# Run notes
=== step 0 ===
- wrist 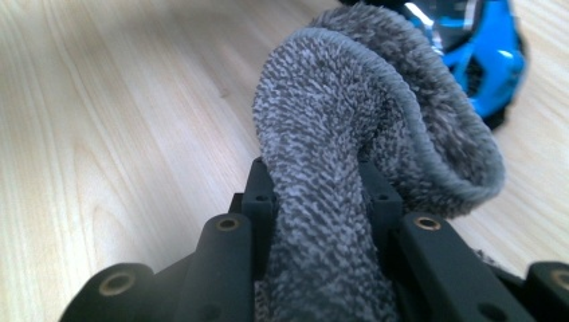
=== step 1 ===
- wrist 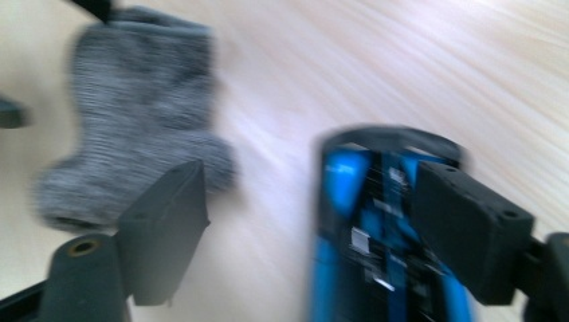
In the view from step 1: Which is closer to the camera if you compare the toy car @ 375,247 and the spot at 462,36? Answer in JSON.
{"result": "toy car @ 375,247"}

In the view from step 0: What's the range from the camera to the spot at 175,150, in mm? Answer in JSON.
{"result_mm": 144}

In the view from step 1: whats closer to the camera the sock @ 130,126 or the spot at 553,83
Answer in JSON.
{"result": "sock @ 130,126"}

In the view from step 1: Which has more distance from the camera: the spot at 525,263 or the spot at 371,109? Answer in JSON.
{"result": "spot at 371,109"}

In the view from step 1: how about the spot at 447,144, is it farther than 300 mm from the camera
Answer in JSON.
{"result": false}

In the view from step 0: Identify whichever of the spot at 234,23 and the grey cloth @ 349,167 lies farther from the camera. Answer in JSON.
{"result": "spot at 234,23"}

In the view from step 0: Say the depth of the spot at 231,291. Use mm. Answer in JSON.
{"result_mm": 50}

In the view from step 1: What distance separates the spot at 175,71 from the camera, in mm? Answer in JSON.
{"result_mm": 184}

